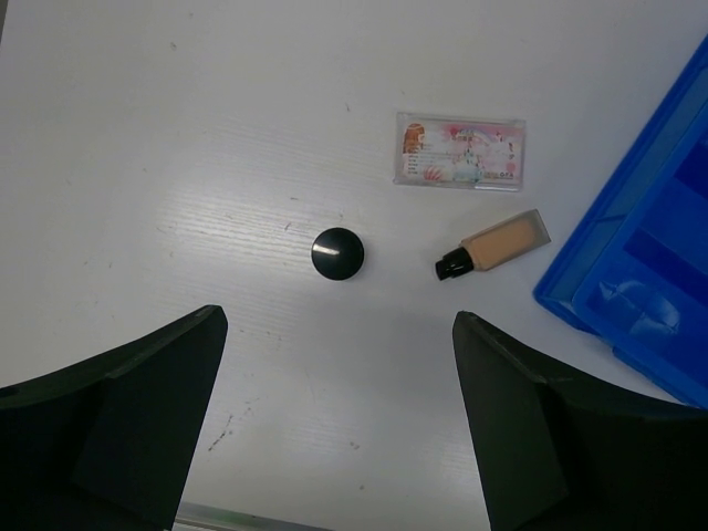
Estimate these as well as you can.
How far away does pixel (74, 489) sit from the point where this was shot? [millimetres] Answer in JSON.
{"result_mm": 71}
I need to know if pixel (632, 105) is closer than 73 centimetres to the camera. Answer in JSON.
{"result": true}
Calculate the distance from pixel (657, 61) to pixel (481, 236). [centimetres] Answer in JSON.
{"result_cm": 23.7}
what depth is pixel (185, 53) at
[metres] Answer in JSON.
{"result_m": 0.394}
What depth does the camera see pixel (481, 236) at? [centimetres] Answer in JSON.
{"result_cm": 37.4}
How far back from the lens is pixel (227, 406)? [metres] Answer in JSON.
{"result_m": 0.401}
